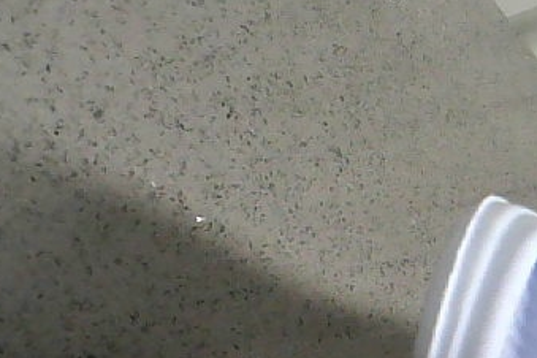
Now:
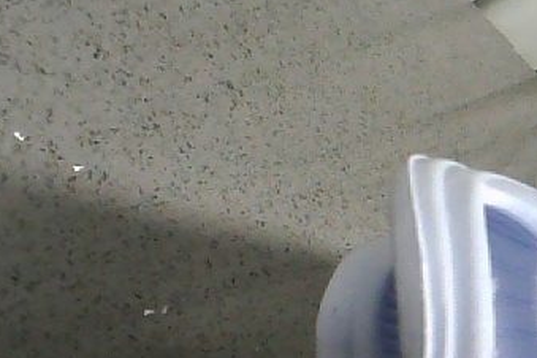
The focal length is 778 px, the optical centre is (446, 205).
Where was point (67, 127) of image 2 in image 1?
[196, 180]
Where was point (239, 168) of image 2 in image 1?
[337, 232]
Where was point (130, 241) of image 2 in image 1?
[235, 293]
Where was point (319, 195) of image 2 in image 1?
[405, 265]
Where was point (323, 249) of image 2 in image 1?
[403, 318]
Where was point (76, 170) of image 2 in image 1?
[198, 221]
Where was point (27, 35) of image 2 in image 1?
[173, 93]
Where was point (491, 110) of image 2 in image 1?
out of view
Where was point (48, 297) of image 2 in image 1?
[159, 338]
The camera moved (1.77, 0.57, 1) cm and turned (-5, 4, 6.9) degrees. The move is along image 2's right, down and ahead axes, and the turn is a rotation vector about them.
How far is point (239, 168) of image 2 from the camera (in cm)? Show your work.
Same point in image 1: (337, 232)
Lens distortion: small
With the camera's turn undone = (337, 232) rotated by (5, -4, -6.9) degrees = (281, 180)
Disparity in x = 281 − 239 = 42 px
Pixels from centre = 281 − 446 = -165 px
Depth = (focal length × move right − pixels from centre × move ahead) ÷ disparity = (778 × 1.77 − (-165) × 1) ÷ 42 = (1377.06 − (-165)) ÷ 42 = 1542.06 ÷ 42 = 36.7 cm
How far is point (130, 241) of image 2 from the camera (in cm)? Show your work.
Same point in image 1: (235, 293)
Lens distortion: small
With the camera's turn undone = (235, 293) rotated by (5, -4, -6.9) degrees = (186, 254)
Disparity in x = 186 − 130 = 56 px
Pixels from centre = 186 − 446 = -260 px
Depth = (focal length × move right − pixels from centre × move ahead) ÷ disparity = (778 × 1.77 − (-260) × 1) ÷ 56 = (1377.06 − (-260)) ÷ 56 = 1637.06 ÷ 56 = 29.2 cm
